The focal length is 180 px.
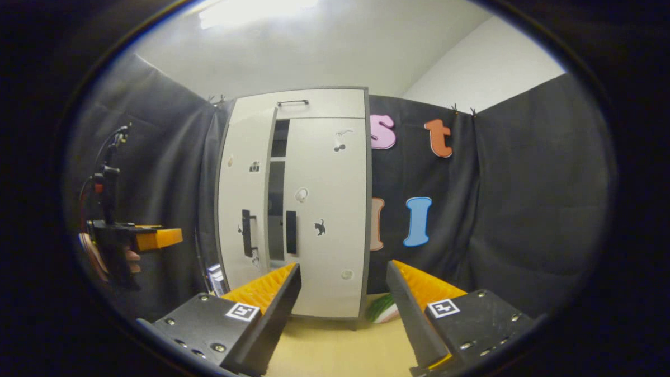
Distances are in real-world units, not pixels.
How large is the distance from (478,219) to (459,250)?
0.849 ft

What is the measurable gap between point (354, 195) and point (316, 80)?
7.403 feet

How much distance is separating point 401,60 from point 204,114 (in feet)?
6.990

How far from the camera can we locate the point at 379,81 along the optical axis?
1.999 meters

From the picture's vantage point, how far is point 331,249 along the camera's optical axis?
53.5cm

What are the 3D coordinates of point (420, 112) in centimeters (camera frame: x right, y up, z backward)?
(53.2, 54.5, -94.2)

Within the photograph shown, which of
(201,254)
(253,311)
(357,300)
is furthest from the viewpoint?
(201,254)

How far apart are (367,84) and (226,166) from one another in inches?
92.20

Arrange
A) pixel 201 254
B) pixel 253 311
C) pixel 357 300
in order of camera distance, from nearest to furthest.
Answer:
pixel 253 311 → pixel 357 300 → pixel 201 254

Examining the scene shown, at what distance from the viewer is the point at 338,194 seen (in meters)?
0.548

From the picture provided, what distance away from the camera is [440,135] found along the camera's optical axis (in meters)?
0.919

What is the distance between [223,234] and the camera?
1.698 feet

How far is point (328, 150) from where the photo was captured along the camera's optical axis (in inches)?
22.07

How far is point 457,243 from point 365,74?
232.7 centimetres

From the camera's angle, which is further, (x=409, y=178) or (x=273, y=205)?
(x=409, y=178)

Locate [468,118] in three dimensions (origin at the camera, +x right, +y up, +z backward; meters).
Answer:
(0.949, 0.572, -0.920)

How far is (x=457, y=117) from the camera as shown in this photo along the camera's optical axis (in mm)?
930

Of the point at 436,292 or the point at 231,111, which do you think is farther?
the point at 231,111

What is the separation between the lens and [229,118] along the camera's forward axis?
569 millimetres

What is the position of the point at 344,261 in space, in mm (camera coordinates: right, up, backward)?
(28, -266, -530)

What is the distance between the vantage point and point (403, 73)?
1.745 m

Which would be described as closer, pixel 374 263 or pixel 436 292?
pixel 436 292

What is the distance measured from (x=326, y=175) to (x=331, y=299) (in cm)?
49.1
